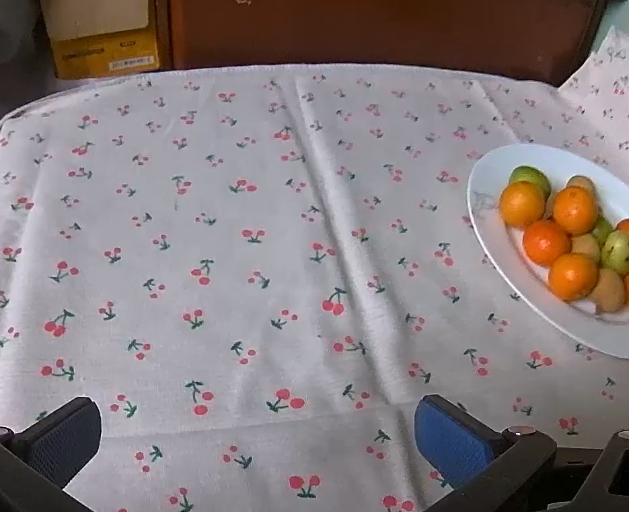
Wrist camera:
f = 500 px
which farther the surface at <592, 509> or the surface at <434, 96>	the surface at <434, 96>
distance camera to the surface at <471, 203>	33 centimetres
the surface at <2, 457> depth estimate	7 centimetres
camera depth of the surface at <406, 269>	31 centimetres
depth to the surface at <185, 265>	29 centimetres
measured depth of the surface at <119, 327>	25 centimetres
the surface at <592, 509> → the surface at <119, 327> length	24 centimetres
